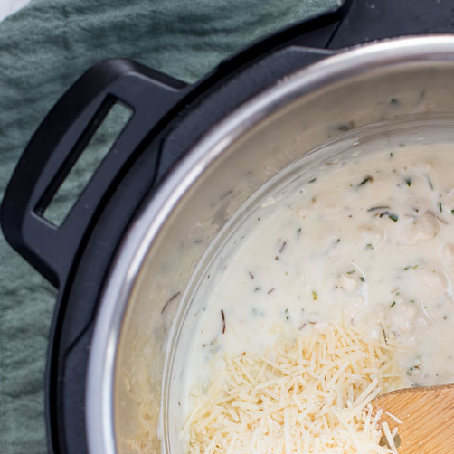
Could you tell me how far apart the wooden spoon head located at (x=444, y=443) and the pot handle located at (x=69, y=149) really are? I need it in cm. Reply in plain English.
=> As the crow flies, the wooden spoon head located at (x=444, y=443) to the pot handle located at (x=69, y=149) is 17.2 cm.
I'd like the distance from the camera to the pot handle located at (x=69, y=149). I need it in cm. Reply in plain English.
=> The distance between the lens and the pot handle located at (x=69, y=149) is 45.6 cm.
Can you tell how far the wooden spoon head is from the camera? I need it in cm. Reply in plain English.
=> Relative to the camera, the wooden spoon head sits at a depth of 50.9 cm.
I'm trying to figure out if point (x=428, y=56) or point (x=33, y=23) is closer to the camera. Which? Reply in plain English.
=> Of the two, point (x=428, y=56) and point (x=33, y=23), the one nearest the camera is point (x=428, y=56).
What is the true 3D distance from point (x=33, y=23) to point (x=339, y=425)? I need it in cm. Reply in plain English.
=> From point (x=33, y=23) to point (x=339, y=425) it is 19.4 cm.
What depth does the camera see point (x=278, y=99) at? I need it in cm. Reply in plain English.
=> From where the picture was taken, point (x=278, y=99) is about 45.7 cm away.
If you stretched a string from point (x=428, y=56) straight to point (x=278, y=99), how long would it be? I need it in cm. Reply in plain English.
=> The segment joining point (x=428, y=56) and point (x=278, y=99) has a length of 5.2 cm.
